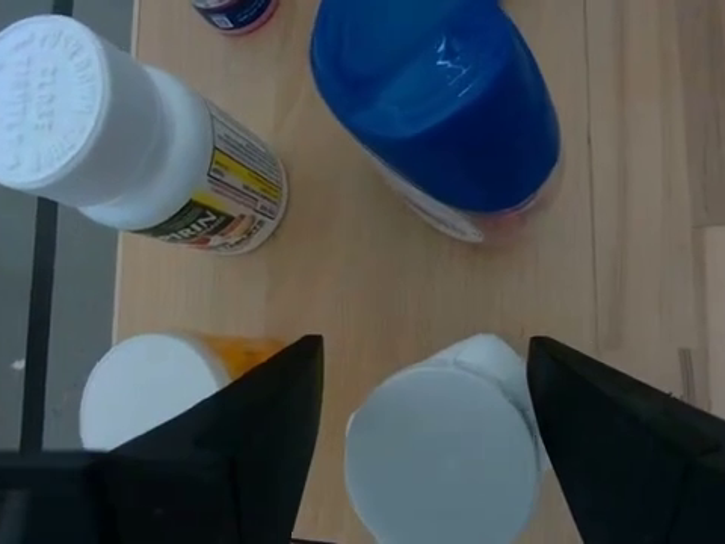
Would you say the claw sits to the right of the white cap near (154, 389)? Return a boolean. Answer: True
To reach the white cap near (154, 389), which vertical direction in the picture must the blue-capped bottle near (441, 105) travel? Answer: Down
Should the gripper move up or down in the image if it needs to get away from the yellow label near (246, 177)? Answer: Down
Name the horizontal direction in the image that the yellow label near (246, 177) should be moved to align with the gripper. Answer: Right
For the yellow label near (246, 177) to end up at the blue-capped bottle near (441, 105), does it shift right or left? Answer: Right
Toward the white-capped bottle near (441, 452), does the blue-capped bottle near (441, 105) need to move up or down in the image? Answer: Down
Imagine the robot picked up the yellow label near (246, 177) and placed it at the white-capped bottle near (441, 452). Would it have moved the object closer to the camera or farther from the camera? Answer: Closer
